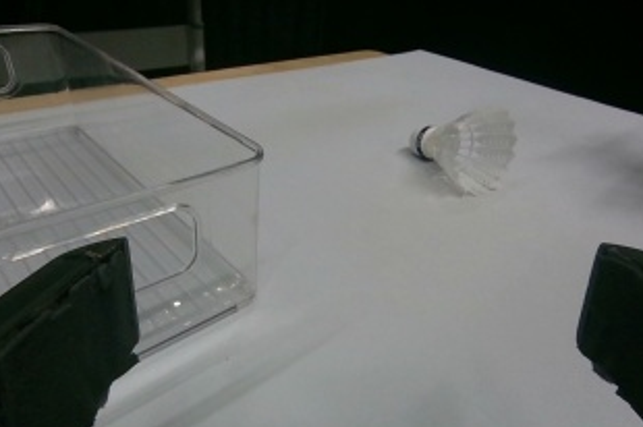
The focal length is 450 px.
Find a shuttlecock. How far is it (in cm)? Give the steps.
Location: (465, 148)
Opposite edges: (457, 118), (482, 193)
Size in the image = sqrt((482 - 457)**2 + (193 - 118)**2) = 79 px
Physical size ~ 6.1 cm
Distance = focal length * physical size / size in the image = 450 * 6.1 / 79 = 34.7 cm
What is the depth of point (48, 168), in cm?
29.7
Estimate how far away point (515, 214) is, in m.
0.315
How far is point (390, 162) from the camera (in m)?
0.362
